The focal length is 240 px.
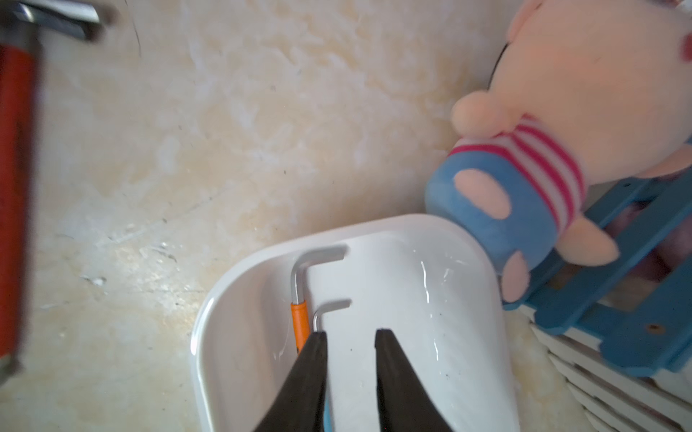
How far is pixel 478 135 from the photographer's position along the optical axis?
0.141 metres

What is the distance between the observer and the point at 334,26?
0.186 m

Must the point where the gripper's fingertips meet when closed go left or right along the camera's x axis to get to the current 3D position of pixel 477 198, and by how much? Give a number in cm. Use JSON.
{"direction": "right", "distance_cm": 6.5}

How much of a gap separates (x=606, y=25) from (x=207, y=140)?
23.7 cm

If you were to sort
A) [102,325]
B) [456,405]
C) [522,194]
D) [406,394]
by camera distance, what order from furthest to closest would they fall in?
1. [456,405]
2. [102,325]
3. [522,194]
4. [406,394]

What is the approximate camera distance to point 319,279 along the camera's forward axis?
182mm

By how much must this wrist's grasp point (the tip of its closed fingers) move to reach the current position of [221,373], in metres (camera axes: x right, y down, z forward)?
(-0.070, 0.027, 0.033)

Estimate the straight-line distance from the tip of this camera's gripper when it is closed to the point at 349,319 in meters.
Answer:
0.094

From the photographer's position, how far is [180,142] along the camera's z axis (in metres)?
0.170

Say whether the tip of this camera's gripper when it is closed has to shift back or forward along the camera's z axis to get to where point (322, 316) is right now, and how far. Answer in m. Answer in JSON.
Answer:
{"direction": "forward", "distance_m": 0.088}

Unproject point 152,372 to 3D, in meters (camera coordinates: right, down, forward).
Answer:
(-0.135, 0.103, 0.169)

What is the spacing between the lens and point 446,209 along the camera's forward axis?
146 millimetres

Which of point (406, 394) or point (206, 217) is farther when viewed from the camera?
point (206, 217)

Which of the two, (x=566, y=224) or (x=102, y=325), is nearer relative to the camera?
(x=566, y=224)

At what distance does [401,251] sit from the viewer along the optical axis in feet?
0.624

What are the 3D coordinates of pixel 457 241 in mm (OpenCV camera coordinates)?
(61, 14, 133)

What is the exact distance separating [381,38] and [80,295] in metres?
0.276

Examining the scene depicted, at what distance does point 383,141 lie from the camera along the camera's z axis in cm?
19.2

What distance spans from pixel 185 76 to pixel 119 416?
0.225 meters

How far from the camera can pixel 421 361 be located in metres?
0.193

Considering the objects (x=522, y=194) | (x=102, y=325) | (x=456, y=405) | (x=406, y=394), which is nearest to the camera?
(x=406, y=394)

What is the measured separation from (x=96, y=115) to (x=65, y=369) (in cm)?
16.0

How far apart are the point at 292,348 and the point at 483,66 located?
26.2cm

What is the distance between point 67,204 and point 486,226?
264 millimetres

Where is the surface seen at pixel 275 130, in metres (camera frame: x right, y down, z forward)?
(-0.052, -0.058, 0.180)

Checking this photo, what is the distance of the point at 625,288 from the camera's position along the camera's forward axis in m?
0.155

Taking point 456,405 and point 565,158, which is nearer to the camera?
point 565,158
